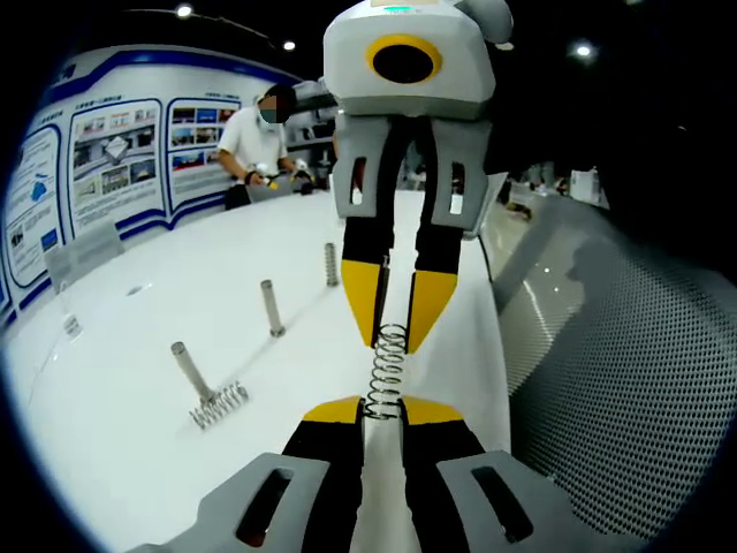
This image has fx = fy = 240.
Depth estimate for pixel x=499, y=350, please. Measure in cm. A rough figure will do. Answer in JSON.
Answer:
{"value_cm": 21}
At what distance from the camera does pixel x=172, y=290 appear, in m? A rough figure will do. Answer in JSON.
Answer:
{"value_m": 0.31}
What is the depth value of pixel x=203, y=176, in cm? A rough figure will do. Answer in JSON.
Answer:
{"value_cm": 182}
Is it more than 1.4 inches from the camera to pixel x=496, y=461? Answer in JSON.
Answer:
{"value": true}
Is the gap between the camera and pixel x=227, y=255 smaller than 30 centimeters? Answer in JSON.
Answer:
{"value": false}
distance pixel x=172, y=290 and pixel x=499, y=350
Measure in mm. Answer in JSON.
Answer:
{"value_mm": 479}
